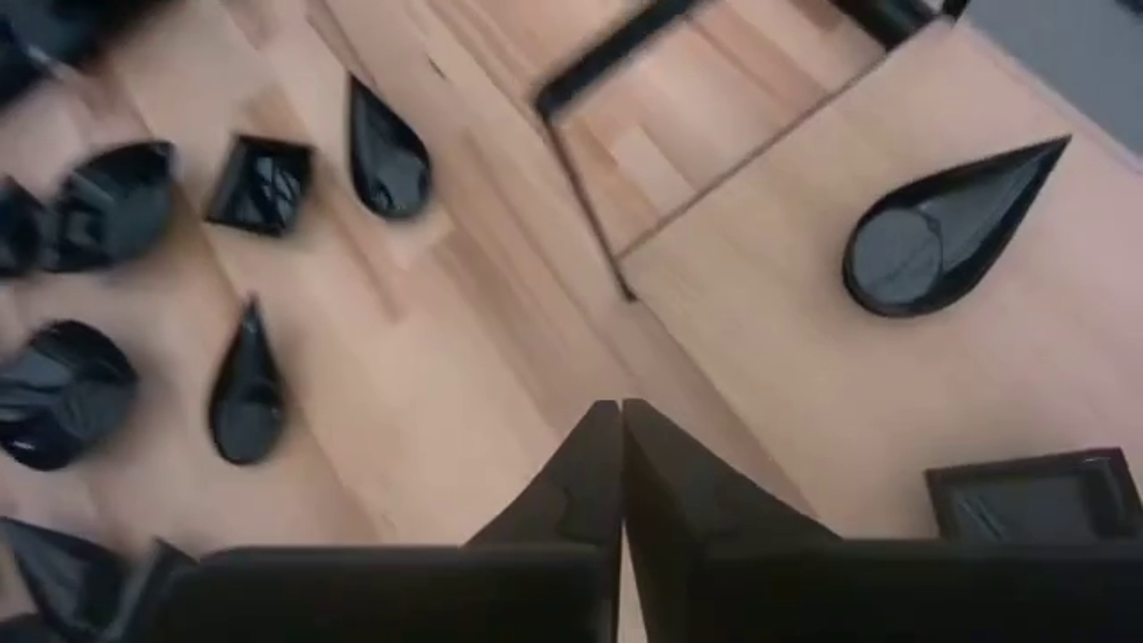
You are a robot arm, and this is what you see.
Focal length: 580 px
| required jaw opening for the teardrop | 4.5 centimetres |
